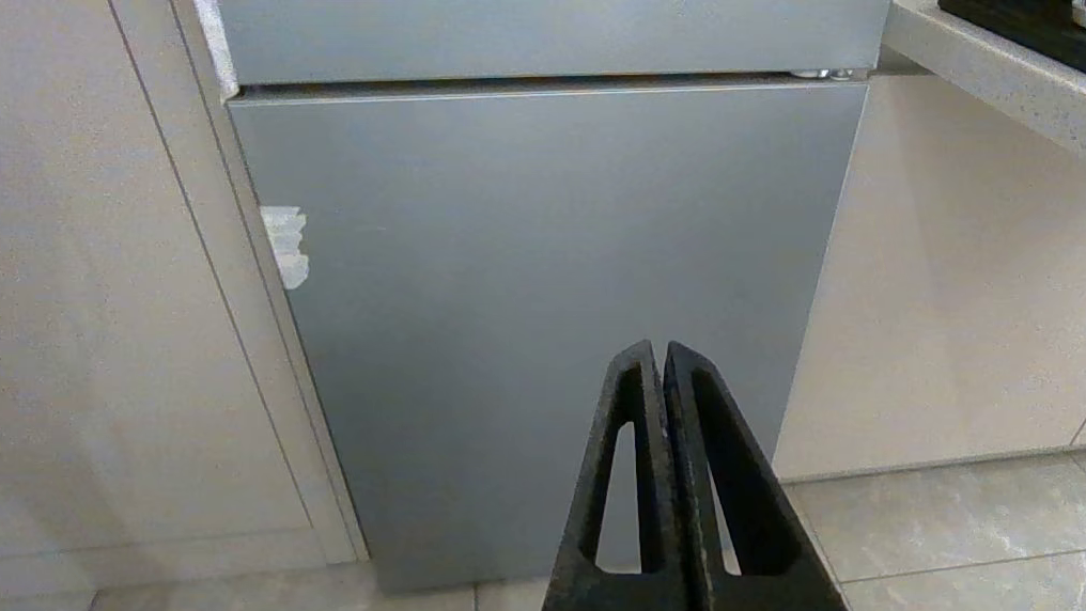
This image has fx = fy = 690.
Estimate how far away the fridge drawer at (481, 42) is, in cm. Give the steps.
Physical size ≈ 57.4 cm
Edges: (228, 42), (879, 42)
Size in the image = 879 - 228 = 651 px
Depth = focal length · physical size / size in the image = 690 · 57.4 / 651 = 60.8 cm
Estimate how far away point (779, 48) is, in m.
0.637
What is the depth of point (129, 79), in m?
0.614
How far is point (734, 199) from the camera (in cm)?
72.3
